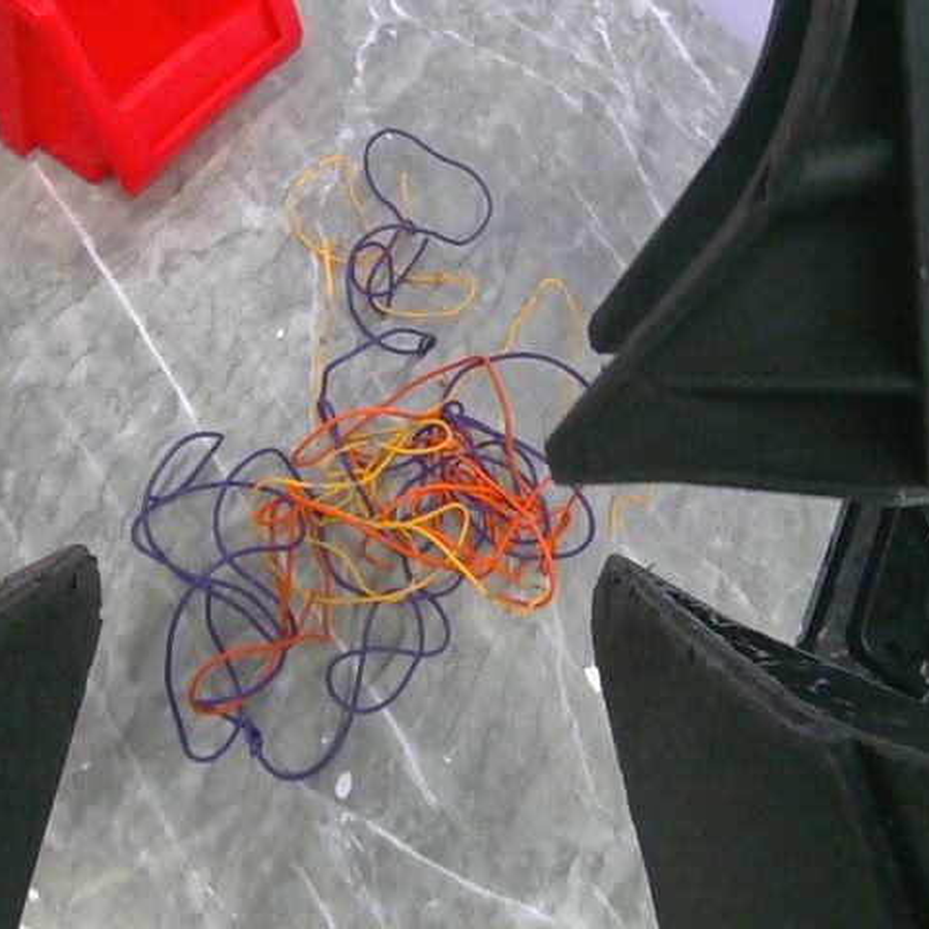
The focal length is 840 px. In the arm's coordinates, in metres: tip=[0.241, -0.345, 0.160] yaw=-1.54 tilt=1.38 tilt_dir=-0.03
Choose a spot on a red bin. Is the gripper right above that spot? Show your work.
Red bin: pixel (59, 78)
Going straight down, the gripper lands at: (227, 718)
Gap right in the image ≈ -0.086 m
Gap up in the image ≈ 0.196 m
Image right, in the arm's axes = (cos(yaw), sin(yaw)) = (cos(-1.54), sin(-1.54)) = (0.031, -1.000)
Image up, in the arm's axes = (-sin(yaw), cos(yaw)) = (1.000, 0.031)
Move = gap right × image right + gap up × image up = -0.086 × (0.031, -1.000) + 0.196 × (1.000, 0.031) = (0.193, 0.092) m
Target = tip + move = (0.241, -0.345) + (0.193, 0.092) = (0.434, -0.253) m
Length of the move = √(0.193² + 0.092²) = 0.214 m
Lined up (within 0.02 m)? 0.214 ≥ 0.02, so no
